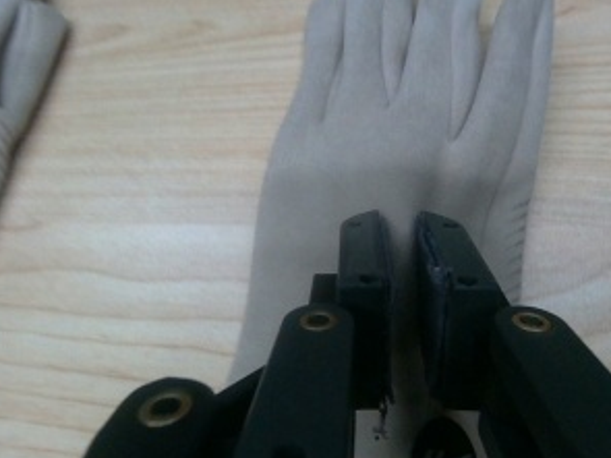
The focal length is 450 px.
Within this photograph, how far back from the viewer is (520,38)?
11.5 cm

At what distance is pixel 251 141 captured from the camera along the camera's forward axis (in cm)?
15.8

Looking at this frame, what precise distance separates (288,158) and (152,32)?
0.383 feet

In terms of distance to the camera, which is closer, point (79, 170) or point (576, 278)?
point (576, 278)

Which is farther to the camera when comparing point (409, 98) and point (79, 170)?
point (79, 170)

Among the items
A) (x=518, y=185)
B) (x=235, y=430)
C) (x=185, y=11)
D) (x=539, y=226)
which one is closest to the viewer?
(x=235, y=430)

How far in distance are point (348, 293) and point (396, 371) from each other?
0.96 inches

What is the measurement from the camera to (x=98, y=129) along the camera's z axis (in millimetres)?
174

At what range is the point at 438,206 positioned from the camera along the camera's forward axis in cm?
9.9

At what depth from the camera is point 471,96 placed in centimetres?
11.3

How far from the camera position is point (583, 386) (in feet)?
0.165

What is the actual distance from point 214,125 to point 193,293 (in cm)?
6.3

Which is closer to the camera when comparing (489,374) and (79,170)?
(489,374)

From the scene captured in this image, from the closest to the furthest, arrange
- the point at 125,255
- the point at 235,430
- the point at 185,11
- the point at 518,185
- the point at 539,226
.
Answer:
the point at 235,430 < the point at 518,185 < the point at 539,226 < the point at 125,255 < the point at 185,11

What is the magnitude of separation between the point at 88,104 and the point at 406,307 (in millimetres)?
151

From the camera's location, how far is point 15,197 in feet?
0.542

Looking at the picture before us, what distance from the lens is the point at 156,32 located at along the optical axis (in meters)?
0.195

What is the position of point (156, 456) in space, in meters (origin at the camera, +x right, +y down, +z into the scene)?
(-0.015, 0.024, 0.049)

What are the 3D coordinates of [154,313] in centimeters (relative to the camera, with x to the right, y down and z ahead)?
(-4.3, 2.5, 13.5)

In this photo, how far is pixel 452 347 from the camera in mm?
69

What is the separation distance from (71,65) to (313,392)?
7.51 inches

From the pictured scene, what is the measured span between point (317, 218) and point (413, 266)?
2.5 centimetres

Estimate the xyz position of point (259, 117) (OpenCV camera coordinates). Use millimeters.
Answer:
(-16, -40, 163)
